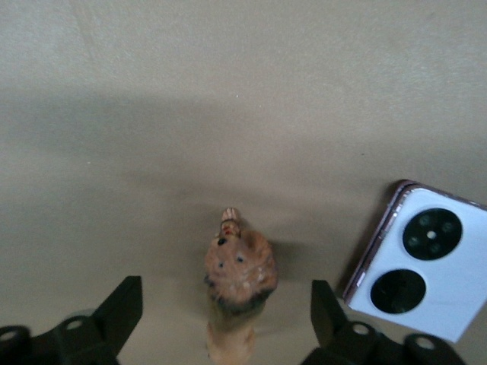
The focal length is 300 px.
<question>Which vertical edge of the frame is not the closest one to the lavender phone located at (423,261), right or left?</question>
<answer>left</answer>
<question>Excluding the object nearer the right edge of the view, which one remains, the lion statue located at (237,283) or the lavender phone located at (423,261)?</question>
<answer>the lion statue</answer>
